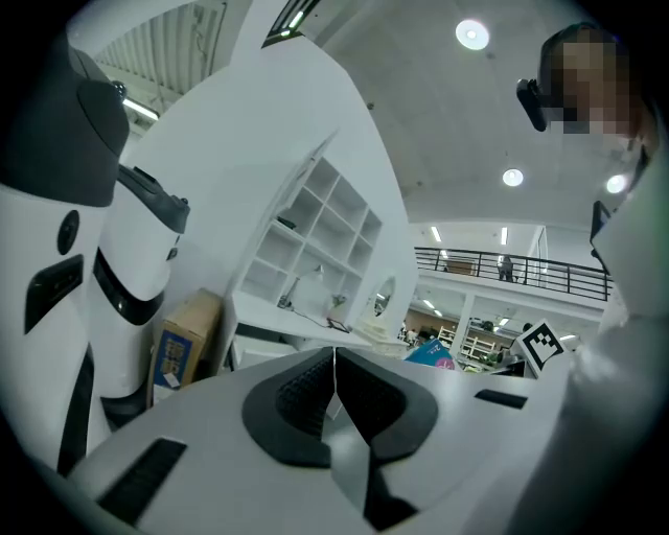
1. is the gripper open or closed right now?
it looks closed, or very nearly so, with the tips together.
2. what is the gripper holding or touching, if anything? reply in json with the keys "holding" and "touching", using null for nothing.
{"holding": null, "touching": null}
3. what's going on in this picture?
a wide fisheye view past a dark gripper shows a bright indoor space with white robot-like machines and a cardboard box on the left, white shelves in the middle, a person with a pixelated face on the right, and a railed upper level in the back.
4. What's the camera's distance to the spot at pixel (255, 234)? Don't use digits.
three feet
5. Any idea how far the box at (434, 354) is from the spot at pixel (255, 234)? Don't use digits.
four feet
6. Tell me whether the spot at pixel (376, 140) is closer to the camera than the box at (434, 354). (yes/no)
no
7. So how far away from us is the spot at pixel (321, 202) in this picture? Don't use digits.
four feet
